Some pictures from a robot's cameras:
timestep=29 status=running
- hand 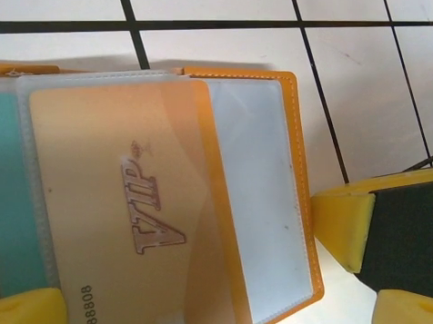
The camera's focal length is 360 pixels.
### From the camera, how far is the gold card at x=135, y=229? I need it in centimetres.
Around 10.2 centimeters.

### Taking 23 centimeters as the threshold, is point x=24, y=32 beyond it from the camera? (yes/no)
no

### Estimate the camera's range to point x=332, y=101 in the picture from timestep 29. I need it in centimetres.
About 20.0 centimeters.

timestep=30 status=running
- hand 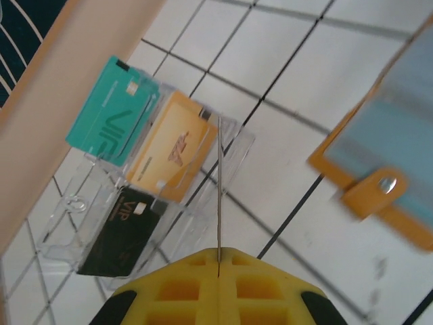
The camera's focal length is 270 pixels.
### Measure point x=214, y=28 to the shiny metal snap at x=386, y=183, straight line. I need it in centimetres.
Roughly 29.4 centimeters.

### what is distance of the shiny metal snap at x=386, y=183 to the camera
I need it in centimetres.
Depth: 18.1 centimeters.

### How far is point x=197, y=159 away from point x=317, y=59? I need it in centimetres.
That's roughly 15.3 centimeters.

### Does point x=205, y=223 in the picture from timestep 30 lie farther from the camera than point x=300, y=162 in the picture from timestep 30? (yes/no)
yes

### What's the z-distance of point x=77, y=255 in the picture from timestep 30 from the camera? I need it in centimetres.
I'd estimate 25.0 centimeters.

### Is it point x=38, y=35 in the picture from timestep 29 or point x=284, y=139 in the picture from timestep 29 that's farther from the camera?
Point x=284, y=139 in the picture from timestep 29, it's more distant.

